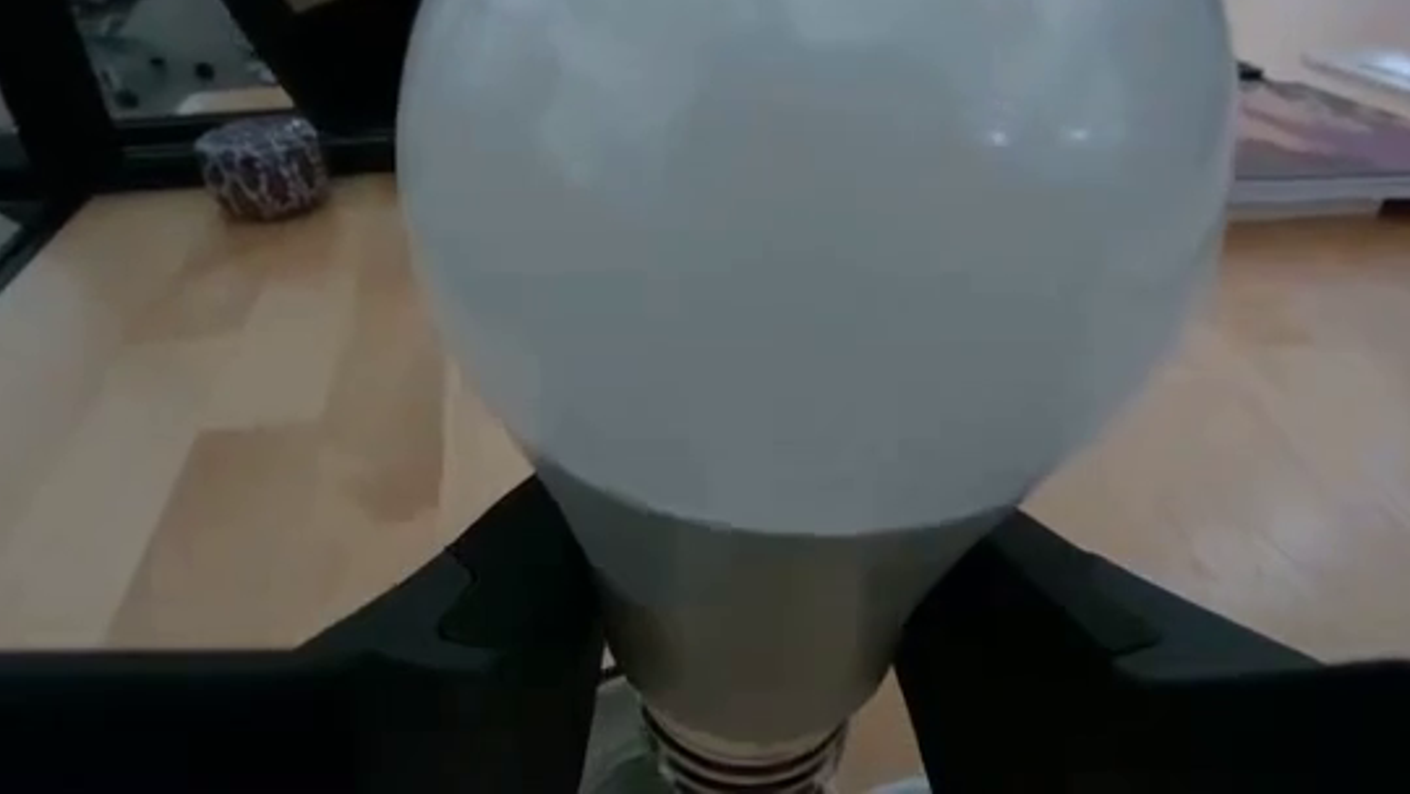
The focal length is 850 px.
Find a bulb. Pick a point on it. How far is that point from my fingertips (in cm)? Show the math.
Where the fingertips would meet: at (732, 472), depth ≈ 10.9 cm
Bulb: at (813, 116), depth ≈ 5.2 cm
Forward = object depth - fingertip depth = 5.2 - 10.9 = -5.7 cm
Right of the fingertips ≈ -0.1 cm
Down from the fingertips ≈ -3.2 cm
Straight-line distance = sqrt(forward^2 + right^2 + down^2) = sqrt((-5.7)^2 + (-0.1)^2 + (-3.2)^2) = 6.5 cm
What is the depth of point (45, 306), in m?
0.37
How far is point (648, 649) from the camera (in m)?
0.08
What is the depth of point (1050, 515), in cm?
25.6
